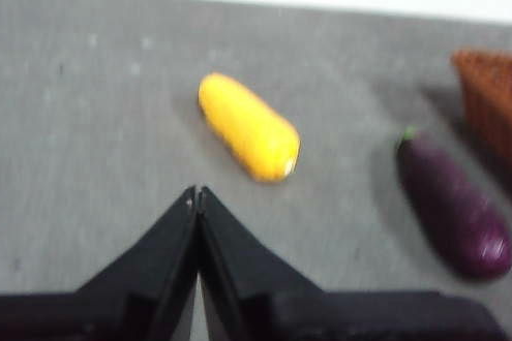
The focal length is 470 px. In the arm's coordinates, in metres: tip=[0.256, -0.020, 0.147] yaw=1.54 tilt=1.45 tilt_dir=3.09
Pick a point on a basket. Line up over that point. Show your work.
Basket: at (491, 97)
Spot straight below the gripper: below the image
Error right in the image ≈ 0.288 m
Error up in the image ≈ 0.287 m
Image right, in the arm's axes = (cos(yaw), sin(yaw)) = (cos(1.54), sin(1.54)) = (0.031, 1.000)
Image up, in the arm's axes = (-sin(yaw), cos(yaw)) = (-1.000, 0.031)
Move = error right × image right + error up × image up = 0.288 × (0.031, 1.000) + 0.287 × (-1.000, 0.031) = (-0.278, 0.297) m
New position = tip + move = (0.256, -0.020) + (-0.278, 0.297) = (-0.022, 0.277) m
Distance to move = √((-0.278)² + 0.297²) = 0.407 m
Already lined up (within 0.02 m)? 0.407 ≥ 0.02, so no
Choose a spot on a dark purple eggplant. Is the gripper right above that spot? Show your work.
Dark purple eggplant: at (455, 206)
Spot straight below the gripper: below the image
Error right in the image ≈ 0.195 m
Error up in the image ≈ 0.152 m
Image right, in the arm's axes = (cos(yaw), sin(yaw)) = (cos(1.54), sin(1.54)) = (0.031, 1.000)
Image up, in the arm's axes = (-sin(yaw), cos(yaw)) = (-1.000, 0.031)
Move = error right × image right + error up × image up = 0.195 × (0.031, 1.000) + 0.152 × (-1.000, 0.031) = (-0.146, 0.200) m
New position = tip + move = (0.256, -0.020) + (-0.146, 0.200) = (0.110, 0.180) m
Distance to move = √((-0.146)² + 0.200²) = 0.248 m
Lined up (within 0.02 m)? 0.248 ≥ 0.02, so no
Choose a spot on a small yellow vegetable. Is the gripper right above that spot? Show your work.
Small yellow vegetable: at (250, 126)
Spot straight below the gripper: below the image
Error right in the image ≈ 0.058 m
Error up in the image ≈ 0.220 m
Image right, in the arm's axes = (cos(yaw), sin(yaw)) = (cos(1.54), sin(1.54)) = (0.031, 1.000)
Image up, in the arm's axes = (-sin(yaw), cos(yaw)) = (-1.000, 0.031)
Move = error right × image right + error up × image up = 0.058 × (0.031, 1.000) + 0.220 × (-1.000, 0.031) = (-0.218, 0.065) m
New position = tip + move = (0.256, -0.020) + (-0.218, 0.065) = (0.038, 0.045) m
Distance to move = √((-0.218)² + 0.065²) = 0.227 m
Lined up (within 0.02 m)? 0.227 ≥ 0.02, so no
